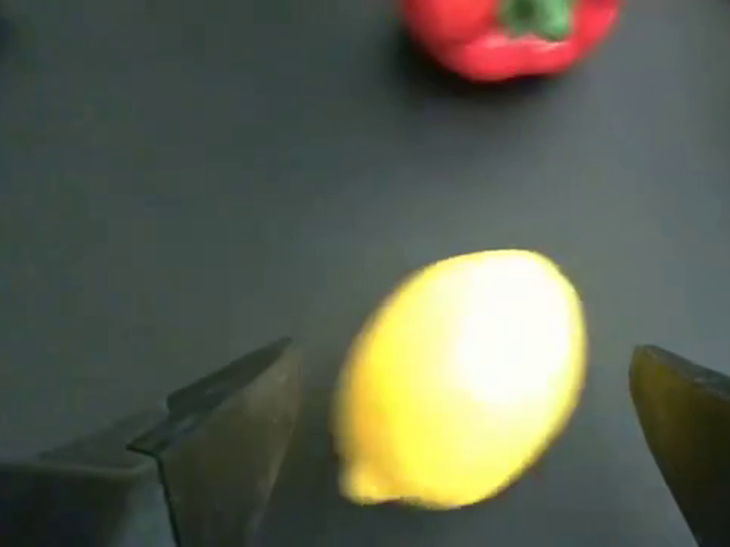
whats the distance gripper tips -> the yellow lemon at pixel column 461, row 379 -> 0.006 m
